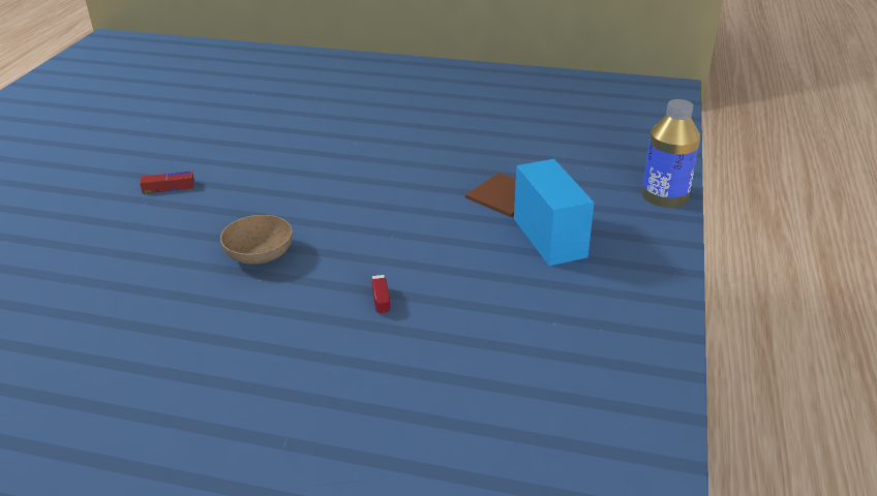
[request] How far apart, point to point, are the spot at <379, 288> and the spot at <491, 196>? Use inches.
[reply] 9.7
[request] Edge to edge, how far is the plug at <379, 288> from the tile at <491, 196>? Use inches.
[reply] 8.0
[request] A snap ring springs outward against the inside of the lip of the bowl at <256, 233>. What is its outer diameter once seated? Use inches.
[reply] 3.1
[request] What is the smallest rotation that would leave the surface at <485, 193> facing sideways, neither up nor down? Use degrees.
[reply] 90
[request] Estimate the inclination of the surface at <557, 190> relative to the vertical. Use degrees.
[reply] 90
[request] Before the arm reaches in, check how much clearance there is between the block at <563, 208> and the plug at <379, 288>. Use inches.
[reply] 7.5
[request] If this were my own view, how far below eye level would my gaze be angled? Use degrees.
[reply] 35
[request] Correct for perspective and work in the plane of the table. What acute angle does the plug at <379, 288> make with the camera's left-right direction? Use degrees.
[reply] 81
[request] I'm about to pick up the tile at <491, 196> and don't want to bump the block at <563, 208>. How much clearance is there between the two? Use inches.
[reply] 0.2
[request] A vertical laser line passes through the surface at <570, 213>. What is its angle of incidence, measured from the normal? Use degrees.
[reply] 90
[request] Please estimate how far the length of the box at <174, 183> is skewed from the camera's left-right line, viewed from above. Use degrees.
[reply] 11
